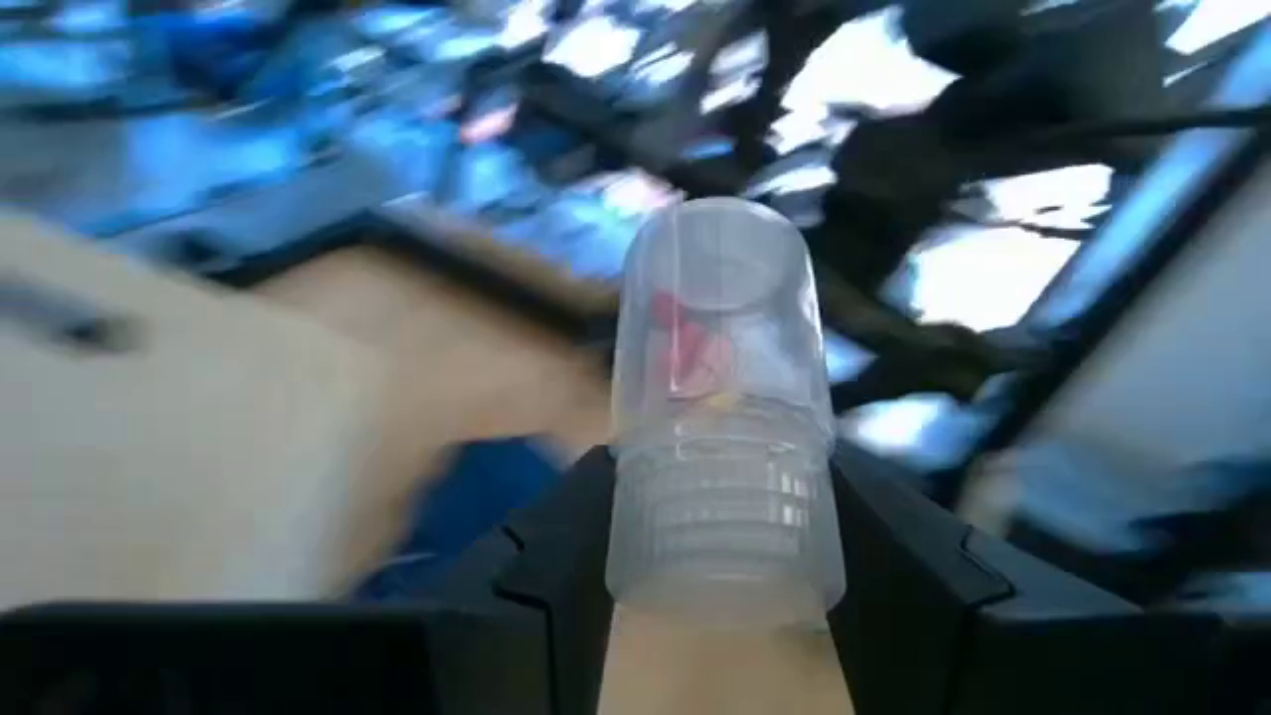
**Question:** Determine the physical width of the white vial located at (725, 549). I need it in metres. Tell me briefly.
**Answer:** The real width of the white vial located at (725, 549) is roughly 0.033 metres.

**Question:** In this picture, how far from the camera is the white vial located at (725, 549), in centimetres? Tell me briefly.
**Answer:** From the lens, the white vial located at (725, 549) is about 7.9 centimetres away.

